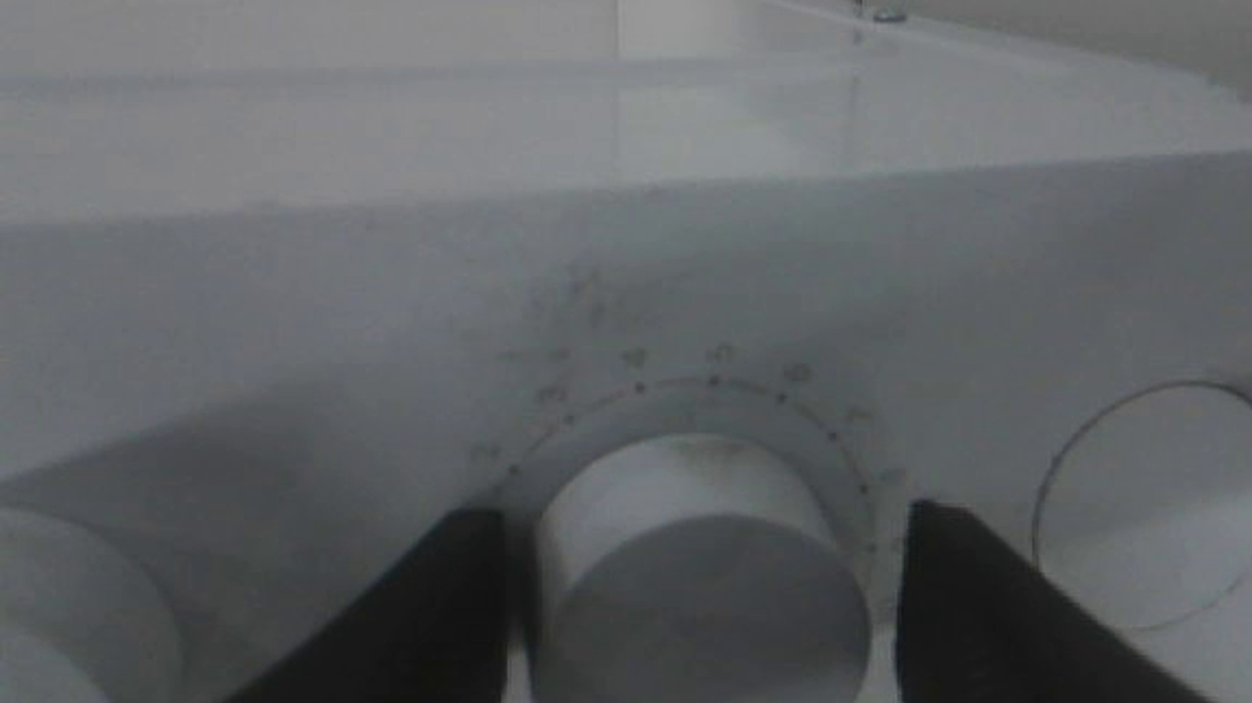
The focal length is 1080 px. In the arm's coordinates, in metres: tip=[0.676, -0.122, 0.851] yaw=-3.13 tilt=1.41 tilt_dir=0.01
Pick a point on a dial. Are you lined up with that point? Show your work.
Dial: pixel (693, 479)
Spot straight below the gripper: (697, 588)
Gap right in the image ≈ 0.002 m
Gap up in the image ≈ 0.014 m
Image right, in the arm's axes = (cos(yaw), sin(yaw)) = (cos(-3.13), sin(-3.13)) = (-1.000, -0.012)
Image up, in the arm's axes = (-sin(yaw), cos(yaw)) = (0.012, -1.000)
Move = gap right · image right + gap up · image up = 0.002 · (-1.000, -0.012) + 0.014 · (0.012, -1.000) = (-0.002, -0.014) m
Goal = tip + move = (0.676, -0.122) + (-0.002, -0.014) = (0.674, -0.136) m
Distance to move = √((-0.002)² + (-0.014)²) = 0.014 m
Lined up (within 0.02 m)? 0.014 < 0.02, so yes
